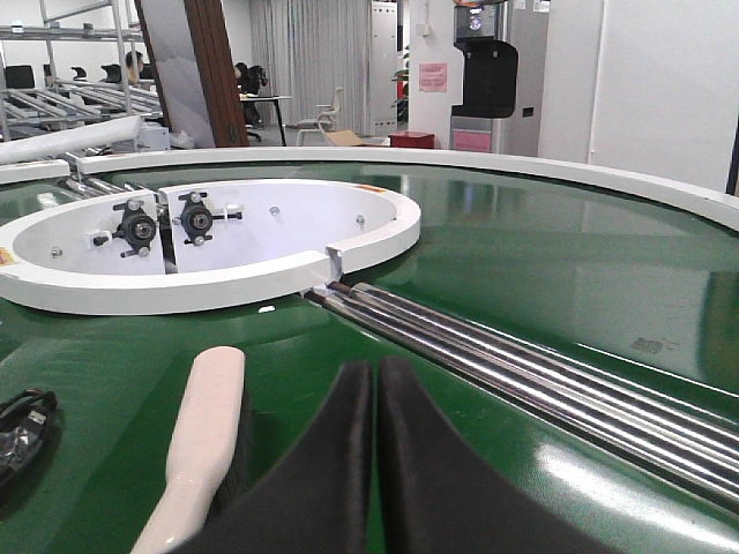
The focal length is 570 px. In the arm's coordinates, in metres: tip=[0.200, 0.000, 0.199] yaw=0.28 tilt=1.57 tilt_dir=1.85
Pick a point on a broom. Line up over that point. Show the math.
Broom: pixel (202, 439)
Where the gripper would land: below the picture
Error right in the picture ≈ -0.092 m
Error up in the picture ≈ 0.165 m
Picture right, in the arm's axes = (cos(yaw), sin(yaw)) = (cos(0.28), sin(0.28)) = (0.961, 0.276)
Picture up, in the arm's axes = (-sin(yaw), cos(yaw)) = (-0.276, 0.961)
Move = error right × picture right + error up × picture up = -0.092 × (0.961, 0.276) + 0.165 × (-0.276, 0.961) = (-0.134, 0.133) m
Goal = tip + move = (0.200, 0.000) + (-0.134, 0.133) = (0.066, 0.133) m
Length of the move = √((-0.134)² + 0.133²) = 0.189 m
Lined up before the move (within 0.02 m)? 0.189 ≥ 0.02, so no
